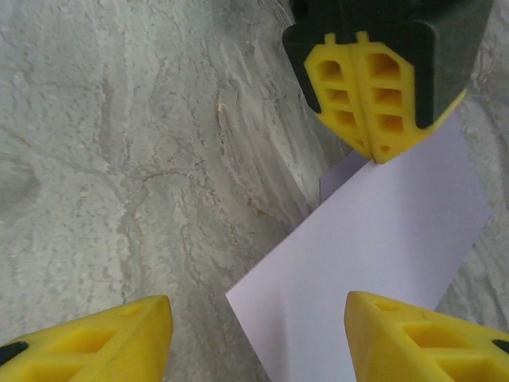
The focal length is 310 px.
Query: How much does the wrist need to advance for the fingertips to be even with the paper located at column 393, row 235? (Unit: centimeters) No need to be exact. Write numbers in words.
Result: Five centimetres.
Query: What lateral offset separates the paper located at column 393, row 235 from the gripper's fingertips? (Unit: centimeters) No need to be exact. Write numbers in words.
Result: Six centimetres to the right.
